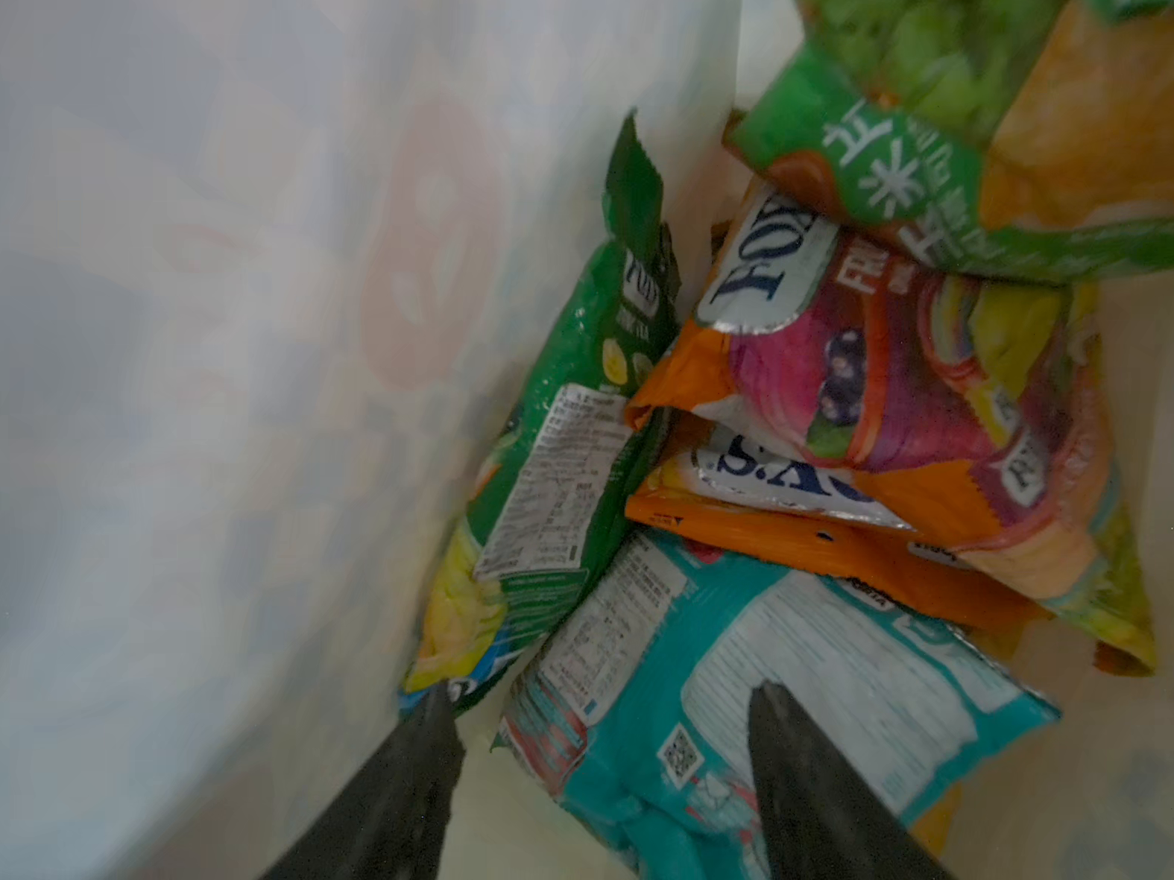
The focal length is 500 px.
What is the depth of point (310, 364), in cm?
7.1
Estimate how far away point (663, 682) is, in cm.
15.7
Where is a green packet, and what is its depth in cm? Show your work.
Position in the image: (543, 524)
Edge pixels: (465, 708), (667, 230)
Span in pixels = sqrt((667 - 465)^2 + (708 - 230)^2) = 519 px
True span ≈ 15.4 cm
Depth = focal length * true span / span in pixels = 500 * 15.4 / 519 = 14.8 cm
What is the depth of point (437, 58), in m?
0.073
